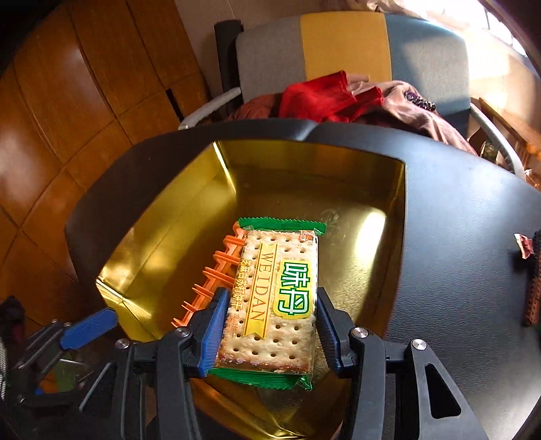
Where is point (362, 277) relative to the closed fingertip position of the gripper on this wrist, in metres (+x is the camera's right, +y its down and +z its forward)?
(0.084, 0.001, 0.047)

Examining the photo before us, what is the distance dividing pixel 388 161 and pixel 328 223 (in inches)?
3.93

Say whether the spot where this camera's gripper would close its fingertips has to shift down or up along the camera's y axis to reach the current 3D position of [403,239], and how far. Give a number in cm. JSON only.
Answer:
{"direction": "up", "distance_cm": 3.5}

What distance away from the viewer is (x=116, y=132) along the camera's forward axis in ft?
2.615

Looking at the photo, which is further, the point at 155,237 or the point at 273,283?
the point at 155,237

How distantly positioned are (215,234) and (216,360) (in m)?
0.179

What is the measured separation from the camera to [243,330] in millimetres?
97

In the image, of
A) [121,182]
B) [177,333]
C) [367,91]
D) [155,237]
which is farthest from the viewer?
[121,182]

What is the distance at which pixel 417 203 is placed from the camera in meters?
0.214

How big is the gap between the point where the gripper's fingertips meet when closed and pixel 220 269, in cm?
5.0

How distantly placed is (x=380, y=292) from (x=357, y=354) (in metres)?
0.114

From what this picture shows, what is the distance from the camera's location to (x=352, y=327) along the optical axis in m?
0.081

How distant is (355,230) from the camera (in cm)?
20.7

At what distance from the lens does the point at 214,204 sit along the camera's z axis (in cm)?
28.5

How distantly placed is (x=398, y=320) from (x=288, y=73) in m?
1.027

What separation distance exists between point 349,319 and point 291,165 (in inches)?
9.15

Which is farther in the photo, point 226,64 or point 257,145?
point 226,64

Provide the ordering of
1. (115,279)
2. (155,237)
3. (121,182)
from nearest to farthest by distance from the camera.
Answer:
(115,279) < (155,237) < (121,182)

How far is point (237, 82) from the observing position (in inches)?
36.57

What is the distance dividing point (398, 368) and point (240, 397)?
0.131 m

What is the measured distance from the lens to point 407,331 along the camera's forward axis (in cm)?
13.8

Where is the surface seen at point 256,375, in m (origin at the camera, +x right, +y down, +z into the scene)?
(-0.007, 0.071, 0.089)

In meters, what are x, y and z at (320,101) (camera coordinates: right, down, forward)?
(0.156, -0.421, 0.532)

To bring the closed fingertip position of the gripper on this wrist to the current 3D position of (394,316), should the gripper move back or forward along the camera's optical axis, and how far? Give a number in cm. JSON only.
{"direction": "forward", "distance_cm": 2.0}

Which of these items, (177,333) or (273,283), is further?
(273,283)

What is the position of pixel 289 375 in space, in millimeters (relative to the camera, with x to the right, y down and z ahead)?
(10, 71, 89)

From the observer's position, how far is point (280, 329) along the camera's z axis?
0.317 feet
